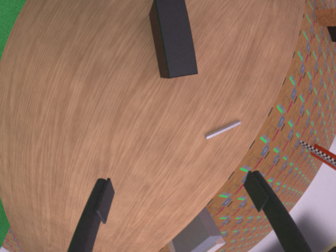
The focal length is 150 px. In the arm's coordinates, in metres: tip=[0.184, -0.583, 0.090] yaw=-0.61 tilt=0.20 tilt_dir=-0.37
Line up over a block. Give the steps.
Block: pixel (172, 39)
Going straight down, the gripper lands at: (150, 116)
Gap right in the image ≈ 0.021 m
Gap up in the image ≈ 0.099 m
Image right, in the arm's axes = (cos(yaw), sin(yaw)) = (cos(-0.61), sin(-0.61)) = (0.820, -0.573)
Image up, in the arm's axes = (-sin(yaw), cos(yaw)) = (0.573, 0.820)
Move = gap right × image right + gap up × image up = 0.021 × (0.820, -0.573) + 0.099 × (0.573, 0.820) = (0.074, 0.069) m
New position = tip + move = (0.184, -0.583) + (0.074, 0.069) = (0.258, -0.514) m
Distance to move = √(0.074² + 0.069²) = 0.101 m
Lined up before moving (within 0.02 m)? 0.101 ≥ 0.02, so no
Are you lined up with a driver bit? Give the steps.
Driver bit: pixel (222, 130)
Going straight down, the gripper lands at: (150, 116)
Gap right in the image ≈ 0.121 m
Gap up in the image ≈ -0.032 m
Image right, in the arm's axes = (cos(yaw), sin(yaw)) = (cos(-0.61), sin(-0.61)) = (0.820, -0.573)
Image up, in the arm's axes = (-sin(yaw), cos(yaw)) = (0.573, 0.820)
Move = gap right × image right + gap up × image up = 0.121 × (0.820, -0.573) + (-0.032) × (0.573, 0.820) = (0.081, -0.096) m
New position = tip + move = (0.184, -0.583) + (0.081, -0.096) = (0.265, -0.679) m
Distance to move = √(0.081² + (-0.096)²) = 0.126 m
Lined up (within 0.02 m)? 0.126 ≥ 0.02, so no
